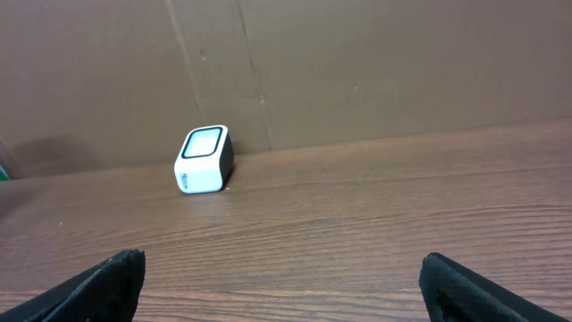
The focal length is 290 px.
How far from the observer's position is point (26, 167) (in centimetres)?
82.9

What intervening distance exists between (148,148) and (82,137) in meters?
0.187

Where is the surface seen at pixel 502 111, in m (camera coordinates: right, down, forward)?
(0.411, -0.091, 0.538)

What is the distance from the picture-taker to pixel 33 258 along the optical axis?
45.3 centimetres

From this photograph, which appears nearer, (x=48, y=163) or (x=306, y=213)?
(x=306, y=213)

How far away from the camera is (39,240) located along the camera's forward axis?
1.631ft

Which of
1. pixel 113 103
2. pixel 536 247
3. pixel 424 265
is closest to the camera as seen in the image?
pixel 424 265

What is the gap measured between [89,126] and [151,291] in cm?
55.6

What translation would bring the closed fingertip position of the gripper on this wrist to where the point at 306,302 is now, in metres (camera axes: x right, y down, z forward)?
(0.023, 0.108, 0.195)

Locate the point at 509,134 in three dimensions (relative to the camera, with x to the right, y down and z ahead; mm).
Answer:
(404, -45, 512)

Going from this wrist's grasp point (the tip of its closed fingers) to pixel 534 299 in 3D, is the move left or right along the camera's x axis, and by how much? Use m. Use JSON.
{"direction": "right", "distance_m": 0.218}

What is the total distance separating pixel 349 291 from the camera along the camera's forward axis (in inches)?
11.47

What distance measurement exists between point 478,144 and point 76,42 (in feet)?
2.722

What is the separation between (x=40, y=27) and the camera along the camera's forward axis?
0.621 m

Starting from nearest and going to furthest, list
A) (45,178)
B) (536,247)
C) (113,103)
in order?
(536,247) → (113,103) → (45,178)

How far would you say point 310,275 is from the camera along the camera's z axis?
318mm

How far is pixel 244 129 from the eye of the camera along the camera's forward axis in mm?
648

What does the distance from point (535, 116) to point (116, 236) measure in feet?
2.519

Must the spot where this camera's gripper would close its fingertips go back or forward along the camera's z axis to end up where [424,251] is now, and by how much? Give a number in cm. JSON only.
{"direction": "forward", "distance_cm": 22.3}

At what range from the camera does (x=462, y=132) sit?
555mm

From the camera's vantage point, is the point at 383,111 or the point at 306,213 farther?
the point at 383,111

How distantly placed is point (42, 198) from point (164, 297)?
543 millimetres

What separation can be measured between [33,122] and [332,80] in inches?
30.36

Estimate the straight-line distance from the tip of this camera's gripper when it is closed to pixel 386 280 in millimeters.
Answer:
243

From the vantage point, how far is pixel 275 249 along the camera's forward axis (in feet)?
1.209

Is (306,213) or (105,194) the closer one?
(306,213)

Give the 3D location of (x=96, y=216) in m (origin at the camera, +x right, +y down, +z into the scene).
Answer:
(-0.349, 0.105, 0.538)
